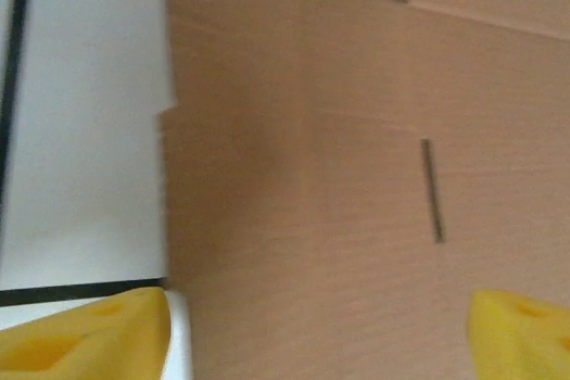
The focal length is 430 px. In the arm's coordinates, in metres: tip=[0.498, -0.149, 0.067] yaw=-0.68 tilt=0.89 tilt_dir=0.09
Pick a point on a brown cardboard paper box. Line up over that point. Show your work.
Brown cardboard paper box: at (476, 112)
Spot straight below the gripper: (198, 274)
Offset right in the image ≈ 0.107 m
Offset up in the image ≈ 0.061 m
Image right, in the arm's axes = (cos(yaw), sin(yaw)) = (cos(-0.68), sin(-0.68)) = (0.778, -0.629)
Image up, in the arm's axes = (-sin(yaw), cos(yaw)) = (0.629, 0.778)
Move = offset right · image right + offset up · image up = 0.107 · (0.778, -0.629) + 0.061 · (0.629, 0.778) = (0.122, -0.020) m
Target = tip + move = (0.498, -0.149) + (0.122, -0.020) = (0.620, -0.169) m
Length of the move = √(0.122² + (-0.020)²) = 0.124 m
Lined up before moving (within 0.02 m)? 0.124 ≥ 0.02, so no
